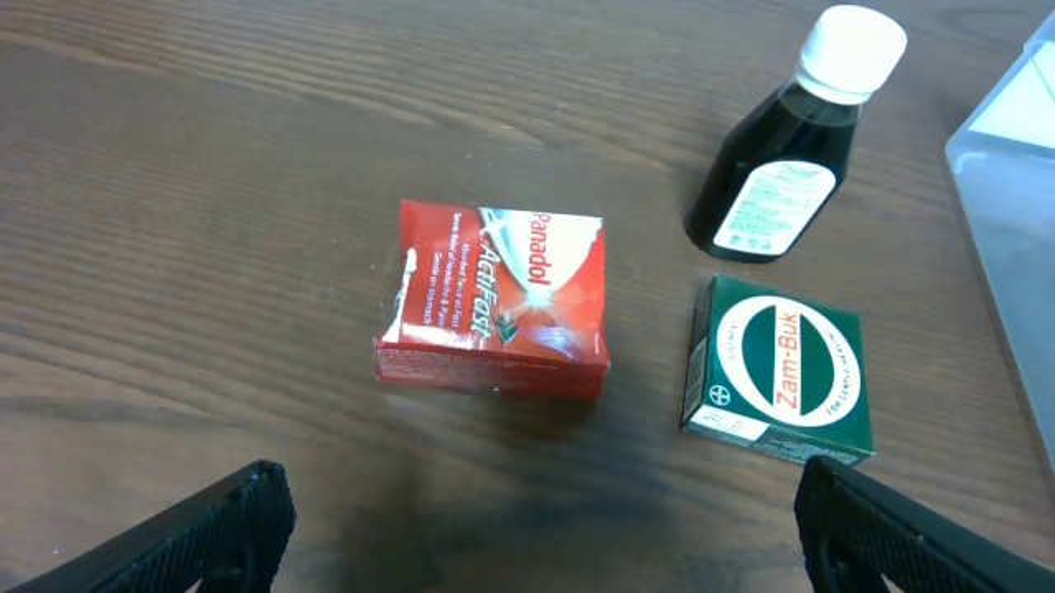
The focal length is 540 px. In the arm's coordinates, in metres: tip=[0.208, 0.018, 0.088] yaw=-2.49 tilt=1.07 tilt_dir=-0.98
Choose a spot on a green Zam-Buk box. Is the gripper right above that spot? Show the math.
Green Zam-Buk box: pixel (775, 381)
Where the gripper would land: (494, 571)
Error right in the picture ≈ 0.099 m
Error up in the picture ≈ 0.062 m
Picture right, in the arm's axes = (cos(yaw), sin(yaw)) = (cos(-2.49), sin(-2.49)) = (-0.795, -0.606)
Picture up, in the arm's axes = (-sin(yaw), cos(yaw)) = (0.606, -0.795)
Move = error right * picture right + error up * picture up = 0.099 * (-0.795, -0.606) + 0.062 * (0.606, -0.795) = (-0.041, -0.109) m
Goal = tip + move = (0.208, 0.018) + (-0.041, -0.109) = (0.167, -0.091) m
Length of the move = sqrt((-0.041)^2 + (-0.109)^2) = 0.116 m
Lined up (within 0.02 m)? 0.116 >= 0.02, so no
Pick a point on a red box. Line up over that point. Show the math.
Red box: pixel (497, 328)
Where the gripper would land: (494, 571)
Error right in the picture ≈ -0.005 m
Error up in the picture ≈ 0.074 m
Picture right, in the arm's axes = (cos(yaw), sin(yaw)) = (cos(-2.49), sin(-2.49)) = (-0.795, -0.606)
Picture up, in the arm's axes = (-sin(yaw), cos(yaw)) = (0.606, -0.795)
Move = error right * picture right + error up * picture up = -0.005 * (-0.795, -0.606) + 0.074 * (0.606, -0.795) = (0.049, -0.056) m
Goal = tip + move = (0.208, 0.018) + (0.049, -0.056) = (0.257, -0.038) m
Length of the move = sqrt(0.049^2 + (-0.056)^2) = 0.074 m
Lined up before moving (within 0.02 m)? 0.074 >= 0.02, so no
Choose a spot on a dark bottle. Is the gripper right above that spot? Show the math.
Dark bottle: pixel (782, 162)
Where the gripper would land: (494, 571)
Error right in the picture ≈ 0.102 m
Error up in the picture ≈ 0.139 m
Picture right, in the arm's axes = (cos(yaw), sin(yaw)) = (cos(-2.49), sin(-2.49)) = (-0.795, -0.606)
Picture up, in the arm's axes = (-sin(yaw), cos(yaw)) = (0.606, -0.795)
Move = error right * picture right + error up * picture up = 0.102 * (-0.795, -0.606) + 0.139 * (0.606, -0.795) = (0.003, -0.172) m
Goal = tip + move = (0.208, 0.018) + (0.003, -0.172) = (0.211, -0.154) m
Length of the move = sqrt(0.003^2 + (-0.172)^2) = 0.172 m
Lined up (within 0.02 m)? 0.172 >= 0.02, so no
